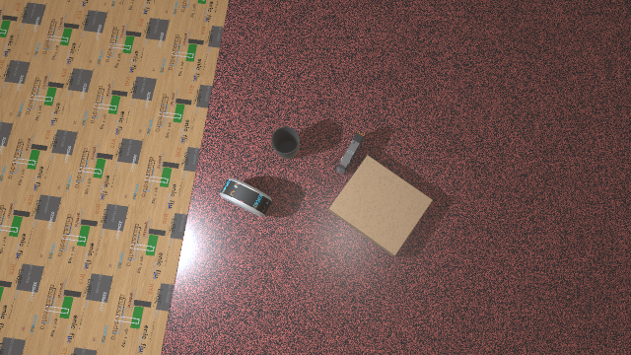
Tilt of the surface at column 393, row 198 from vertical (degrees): 90
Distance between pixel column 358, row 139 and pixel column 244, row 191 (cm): 21.7
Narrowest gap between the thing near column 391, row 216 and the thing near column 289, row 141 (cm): 10.3
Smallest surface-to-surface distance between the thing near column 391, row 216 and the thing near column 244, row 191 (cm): 9.8
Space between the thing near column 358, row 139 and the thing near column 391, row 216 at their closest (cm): 1.6
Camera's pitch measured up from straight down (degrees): 11
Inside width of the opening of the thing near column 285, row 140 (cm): 4.5
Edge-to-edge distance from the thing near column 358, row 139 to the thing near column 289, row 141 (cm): 7.4
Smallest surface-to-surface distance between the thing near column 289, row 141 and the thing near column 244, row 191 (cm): 7.2
